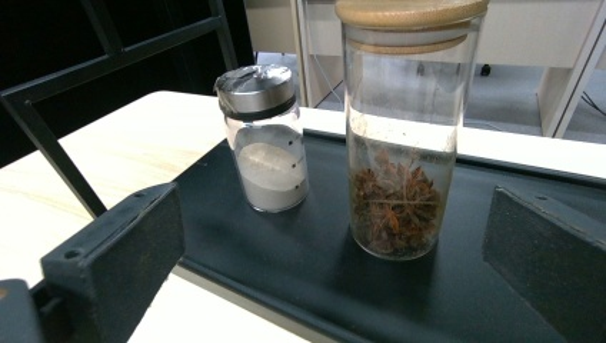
(1) how about the spot at 436,226, is it farther than 300 millimetres from the camera
True or false?
Solution: False
(2) Is the spot at 162,122 less than 1000 millimetres from the camera? True or false?
Solution: True
(3) I want to know how far the star anise jar at 399,135 is from the camera. (in mm)
Solution: 156 millimetres
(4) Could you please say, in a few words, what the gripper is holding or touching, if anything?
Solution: Nothing, the jaws are open
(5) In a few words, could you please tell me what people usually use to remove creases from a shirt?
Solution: A clothes iron
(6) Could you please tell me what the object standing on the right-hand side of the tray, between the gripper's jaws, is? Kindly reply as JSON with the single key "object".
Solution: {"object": "tall glass jar with a wooden lid, partly filled with brown dried spice"}
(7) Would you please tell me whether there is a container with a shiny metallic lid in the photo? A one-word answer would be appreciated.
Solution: Yes
(8) Could you estimate how far the spot at 398,173 is from the camera in mm?
Solution: 170 millimetres
